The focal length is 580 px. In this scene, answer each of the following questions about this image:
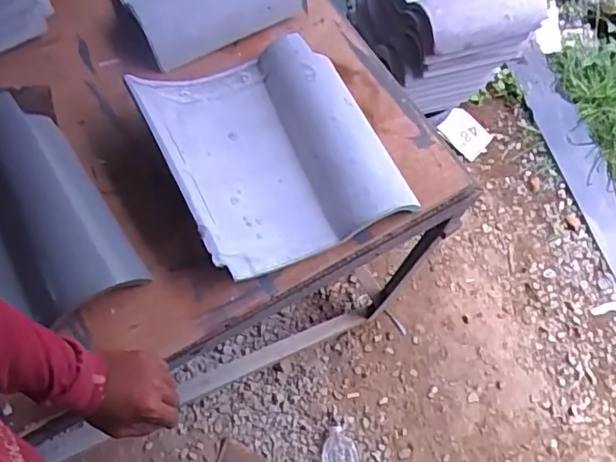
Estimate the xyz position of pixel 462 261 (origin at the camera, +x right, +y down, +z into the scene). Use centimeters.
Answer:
(45.3, 9.0, 169.4)

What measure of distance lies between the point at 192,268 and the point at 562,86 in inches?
65.77

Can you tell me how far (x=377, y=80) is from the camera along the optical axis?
94.1cm

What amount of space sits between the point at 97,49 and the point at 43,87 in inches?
3.94

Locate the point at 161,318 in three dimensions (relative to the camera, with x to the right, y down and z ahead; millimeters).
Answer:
(-187, 111, 741)

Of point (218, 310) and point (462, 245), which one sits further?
point (462, 245)

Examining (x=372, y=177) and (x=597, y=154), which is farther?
(x=597, y=154)

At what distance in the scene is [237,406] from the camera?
57.01 inches

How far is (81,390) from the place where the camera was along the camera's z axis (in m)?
0.639

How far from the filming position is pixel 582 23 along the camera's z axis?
215.1cm

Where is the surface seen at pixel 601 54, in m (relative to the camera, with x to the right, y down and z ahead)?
(1.023, -0.615, 2.018)

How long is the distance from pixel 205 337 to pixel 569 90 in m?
1.733

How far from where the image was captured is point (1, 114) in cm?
78.1

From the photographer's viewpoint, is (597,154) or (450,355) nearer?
(450,355)

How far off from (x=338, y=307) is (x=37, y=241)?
982 mm

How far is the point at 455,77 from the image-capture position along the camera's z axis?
134.2 centimetres

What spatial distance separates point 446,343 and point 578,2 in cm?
145.2

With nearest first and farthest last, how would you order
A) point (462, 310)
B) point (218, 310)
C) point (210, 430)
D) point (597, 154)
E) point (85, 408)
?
point (85, 408), point (218, 310), point (210, 430), point (462, 310), point (597, 154)

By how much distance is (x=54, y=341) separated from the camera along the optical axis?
60.9 cm

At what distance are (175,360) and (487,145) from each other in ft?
4.639

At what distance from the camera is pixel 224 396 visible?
145.0 cm

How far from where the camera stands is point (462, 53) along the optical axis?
4.086ft

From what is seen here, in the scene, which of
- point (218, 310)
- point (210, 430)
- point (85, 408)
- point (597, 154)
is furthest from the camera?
point (597, 154)
